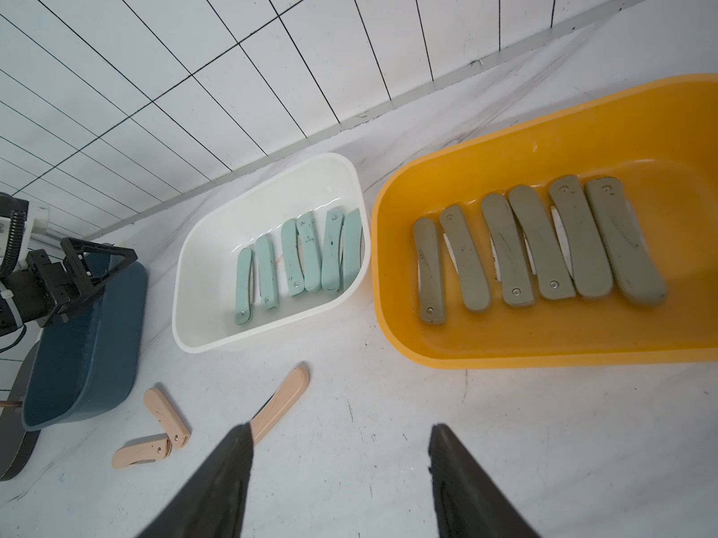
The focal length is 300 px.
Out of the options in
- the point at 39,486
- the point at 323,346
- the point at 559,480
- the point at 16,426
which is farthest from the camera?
the point at 16,426

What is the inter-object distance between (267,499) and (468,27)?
50.8 centimetres

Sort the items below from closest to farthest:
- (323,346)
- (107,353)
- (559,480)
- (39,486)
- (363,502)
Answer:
(559,480) < (363,502) < (323,346) < (107,353) < (39,486)

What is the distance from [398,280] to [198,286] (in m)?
0.26

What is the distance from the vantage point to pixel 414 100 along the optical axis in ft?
1.33

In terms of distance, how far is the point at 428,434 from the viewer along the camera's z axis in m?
0.25

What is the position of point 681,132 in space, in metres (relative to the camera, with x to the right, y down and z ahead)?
(0.223, -0.089, 0.224)

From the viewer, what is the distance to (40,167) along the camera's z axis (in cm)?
48.8

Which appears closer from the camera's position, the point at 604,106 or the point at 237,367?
the point at 604,106

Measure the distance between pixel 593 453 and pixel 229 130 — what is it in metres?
0.53

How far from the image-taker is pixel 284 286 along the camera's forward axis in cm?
35.8

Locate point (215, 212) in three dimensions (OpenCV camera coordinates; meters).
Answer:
(-0.182, -0.066, 0.368)

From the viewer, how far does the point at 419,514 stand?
23.3 centimetres

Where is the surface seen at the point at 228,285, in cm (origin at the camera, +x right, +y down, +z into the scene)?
(-17.8, 2.1, 39.8)

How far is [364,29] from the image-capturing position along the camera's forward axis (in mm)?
343

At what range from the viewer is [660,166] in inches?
9.65

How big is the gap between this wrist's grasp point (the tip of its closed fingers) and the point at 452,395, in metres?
0.18

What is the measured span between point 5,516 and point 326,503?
56.9 centimetres

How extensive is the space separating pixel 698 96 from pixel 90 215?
34.62 inches

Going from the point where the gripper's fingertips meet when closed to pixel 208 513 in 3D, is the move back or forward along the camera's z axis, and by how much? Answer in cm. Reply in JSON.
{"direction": "back", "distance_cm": 3.2}

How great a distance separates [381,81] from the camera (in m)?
0.40

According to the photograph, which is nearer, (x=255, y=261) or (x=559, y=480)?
(x=559, y=480)

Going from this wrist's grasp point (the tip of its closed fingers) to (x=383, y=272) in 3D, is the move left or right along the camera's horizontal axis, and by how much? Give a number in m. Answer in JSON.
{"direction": "right", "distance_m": 0.024}

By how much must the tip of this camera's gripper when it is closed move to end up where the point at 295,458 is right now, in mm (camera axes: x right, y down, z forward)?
(-57, 119, 190)

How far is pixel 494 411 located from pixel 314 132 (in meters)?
0.41

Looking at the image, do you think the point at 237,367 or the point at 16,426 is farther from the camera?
the point at 16,426

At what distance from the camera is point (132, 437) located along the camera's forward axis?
37.8 cm
